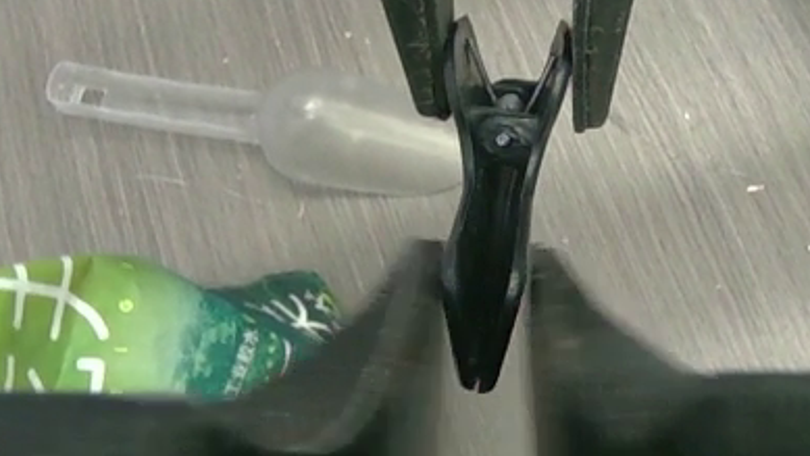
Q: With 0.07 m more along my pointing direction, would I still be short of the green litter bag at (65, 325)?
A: no
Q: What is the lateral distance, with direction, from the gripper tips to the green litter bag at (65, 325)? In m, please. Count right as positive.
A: -0.128
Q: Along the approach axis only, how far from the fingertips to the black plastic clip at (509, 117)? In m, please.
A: 0.017
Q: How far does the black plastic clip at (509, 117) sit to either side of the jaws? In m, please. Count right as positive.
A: 0.004
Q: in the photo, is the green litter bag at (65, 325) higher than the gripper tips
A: no
